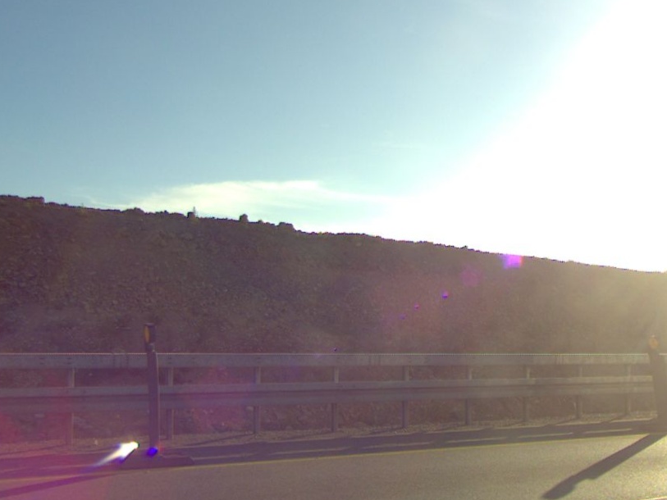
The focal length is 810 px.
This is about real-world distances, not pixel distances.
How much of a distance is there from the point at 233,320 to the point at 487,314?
8063 millimetres

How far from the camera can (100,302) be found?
17346 mm

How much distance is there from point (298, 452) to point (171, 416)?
5.89 m

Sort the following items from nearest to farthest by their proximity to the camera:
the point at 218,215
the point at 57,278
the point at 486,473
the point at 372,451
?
the point at 486,473 → the point at 372,451 → the point at 57,278 → the point at 218,215

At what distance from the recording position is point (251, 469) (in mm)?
8092

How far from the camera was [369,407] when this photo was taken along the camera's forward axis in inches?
662

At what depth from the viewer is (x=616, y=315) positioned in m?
26.0

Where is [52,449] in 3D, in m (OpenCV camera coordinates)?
(-3.24, 2.22, 9.26)

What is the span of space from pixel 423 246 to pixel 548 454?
54.7 ft

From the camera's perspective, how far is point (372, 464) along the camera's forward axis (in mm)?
8505

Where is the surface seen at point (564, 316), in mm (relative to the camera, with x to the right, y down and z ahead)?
(7105, 1981, 24518)

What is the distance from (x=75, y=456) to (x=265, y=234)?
1444 cm

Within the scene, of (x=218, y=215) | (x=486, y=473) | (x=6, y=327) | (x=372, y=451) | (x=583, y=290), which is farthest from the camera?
(x=583, y=290)

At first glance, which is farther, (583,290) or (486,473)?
(583,290)

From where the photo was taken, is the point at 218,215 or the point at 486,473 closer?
the point at 486,473

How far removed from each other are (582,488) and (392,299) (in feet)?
49.1

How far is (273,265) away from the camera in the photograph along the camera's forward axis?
847 inches

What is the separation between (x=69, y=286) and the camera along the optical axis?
17.5 meters

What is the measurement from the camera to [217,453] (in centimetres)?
910

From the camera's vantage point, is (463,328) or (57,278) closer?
(57,278)

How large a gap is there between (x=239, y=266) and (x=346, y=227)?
16.8ft

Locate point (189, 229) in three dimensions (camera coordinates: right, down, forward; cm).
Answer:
(-373, -49, 2125)

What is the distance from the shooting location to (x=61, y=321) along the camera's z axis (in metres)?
16.1
